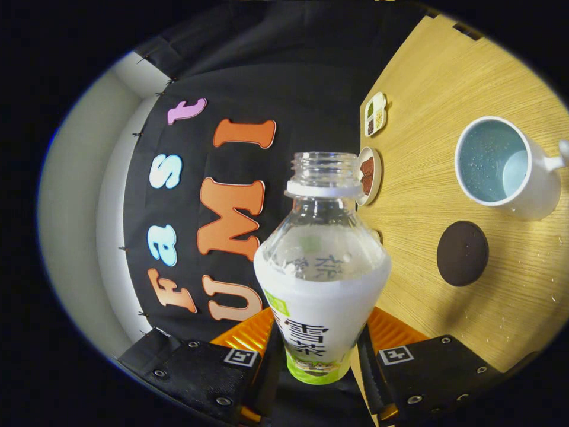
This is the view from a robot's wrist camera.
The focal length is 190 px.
The depth of the spot at pixel (x=256, y=234) minus the depth of the bottle at (x=320, y=284) comes out to 0.72 m.
The bottle at (x=320, y=284) and the spot at pixel (x=390, y=138) sit about 0.53 m from each other.
Relative to the camera, the spot at pixel (x=390, y=138) sits at a depth of 0.44 m.
The scene depth at the spot at pixel (x=454, y=292) is 0.15 m.
